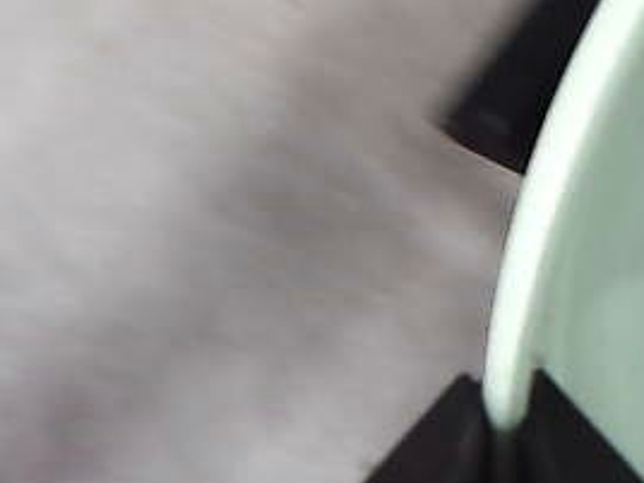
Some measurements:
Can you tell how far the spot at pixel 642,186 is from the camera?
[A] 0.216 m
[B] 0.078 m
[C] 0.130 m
C

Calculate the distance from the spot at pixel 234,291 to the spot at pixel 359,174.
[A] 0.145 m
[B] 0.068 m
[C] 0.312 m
B

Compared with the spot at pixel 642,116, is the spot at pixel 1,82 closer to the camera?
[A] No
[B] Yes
A

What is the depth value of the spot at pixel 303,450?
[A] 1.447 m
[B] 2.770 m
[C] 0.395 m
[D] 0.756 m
C

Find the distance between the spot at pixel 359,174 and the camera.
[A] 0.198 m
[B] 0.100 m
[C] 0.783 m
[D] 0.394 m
D

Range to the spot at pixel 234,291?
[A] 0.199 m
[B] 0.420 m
B

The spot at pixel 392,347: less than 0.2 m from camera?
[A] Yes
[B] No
B

